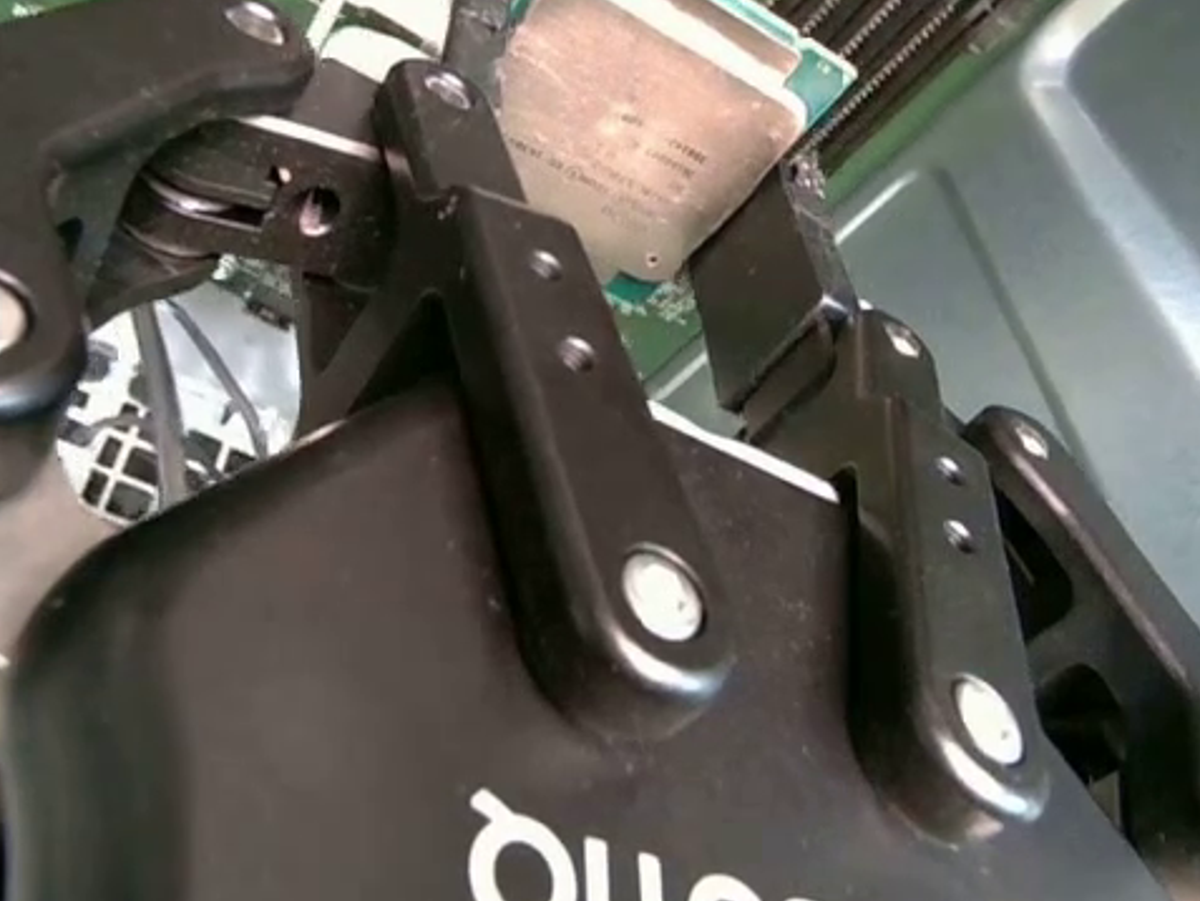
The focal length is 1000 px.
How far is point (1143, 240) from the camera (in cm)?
16.2
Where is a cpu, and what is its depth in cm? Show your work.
Position in the image: (660, 114)
Opposite edges: (511, 33), (751, 189)
Apparent size = sqrt((751 - 511)^2 + (189 - 33)^2) = 286 px
True size: about 4.4 cm
Depth = focal length * true size / apparent size = 1000 * 4.4 / 286 = 15.4 cm
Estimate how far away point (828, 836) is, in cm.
7.0
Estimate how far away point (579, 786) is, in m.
0.06
